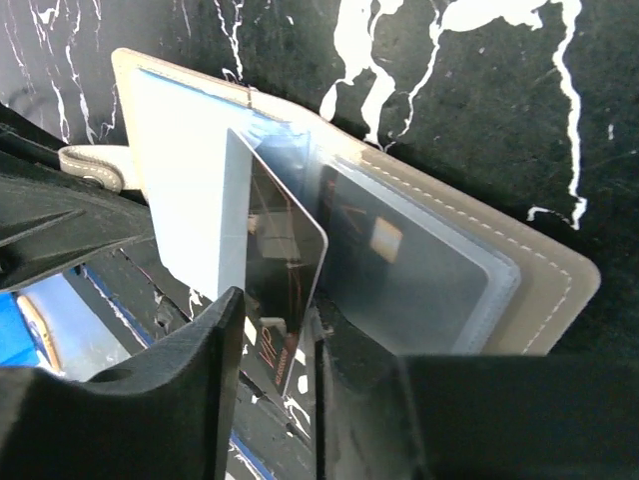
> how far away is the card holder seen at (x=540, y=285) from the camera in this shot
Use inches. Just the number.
3.6
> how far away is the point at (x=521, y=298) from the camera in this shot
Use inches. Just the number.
3.7
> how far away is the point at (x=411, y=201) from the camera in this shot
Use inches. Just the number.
4.1
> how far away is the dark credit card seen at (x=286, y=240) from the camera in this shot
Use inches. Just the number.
4.7
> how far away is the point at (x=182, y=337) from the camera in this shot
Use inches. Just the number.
3.7
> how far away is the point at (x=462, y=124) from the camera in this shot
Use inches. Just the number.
3.9
